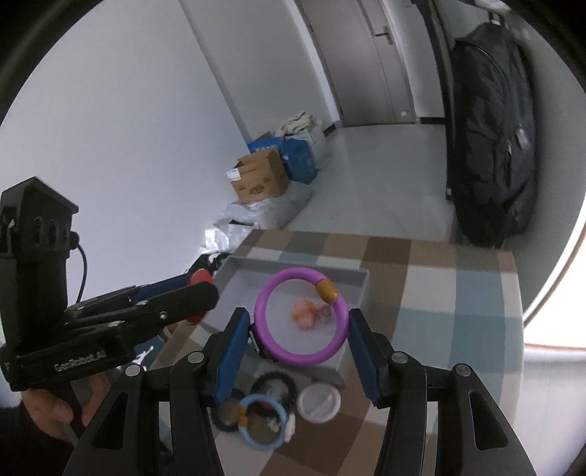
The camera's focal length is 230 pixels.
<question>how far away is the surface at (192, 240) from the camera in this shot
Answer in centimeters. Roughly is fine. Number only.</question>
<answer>108</answer>
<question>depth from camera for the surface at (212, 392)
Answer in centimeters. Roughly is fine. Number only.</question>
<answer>6</answer>
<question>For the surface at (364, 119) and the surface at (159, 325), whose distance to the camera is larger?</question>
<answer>surface at (364, 119)</answer>
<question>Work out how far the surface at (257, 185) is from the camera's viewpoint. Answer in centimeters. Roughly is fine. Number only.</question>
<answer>113</answer>
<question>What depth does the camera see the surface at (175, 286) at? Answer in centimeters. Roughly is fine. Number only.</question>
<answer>16</answer>
